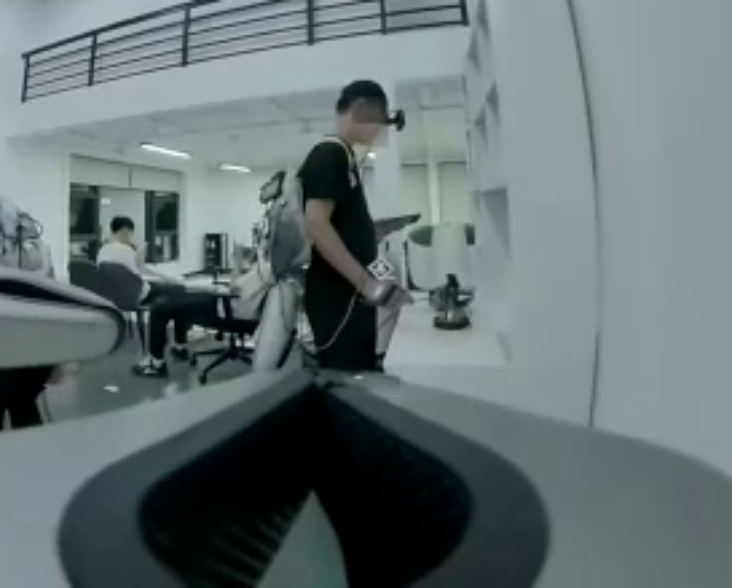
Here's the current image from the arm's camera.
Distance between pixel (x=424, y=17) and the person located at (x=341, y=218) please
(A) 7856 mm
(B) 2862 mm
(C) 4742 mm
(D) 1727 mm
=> (B) 2862 mm
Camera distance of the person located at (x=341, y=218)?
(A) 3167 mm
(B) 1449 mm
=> (B) 1449 mm
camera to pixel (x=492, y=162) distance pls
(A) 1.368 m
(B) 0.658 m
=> (A) 1.368 m
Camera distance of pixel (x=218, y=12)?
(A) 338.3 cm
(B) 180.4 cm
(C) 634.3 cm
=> (A) 338.3 cm
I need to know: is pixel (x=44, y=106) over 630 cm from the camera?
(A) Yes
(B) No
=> (B) No
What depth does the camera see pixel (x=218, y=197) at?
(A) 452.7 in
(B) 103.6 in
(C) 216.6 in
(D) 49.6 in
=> (C) 216.6 in
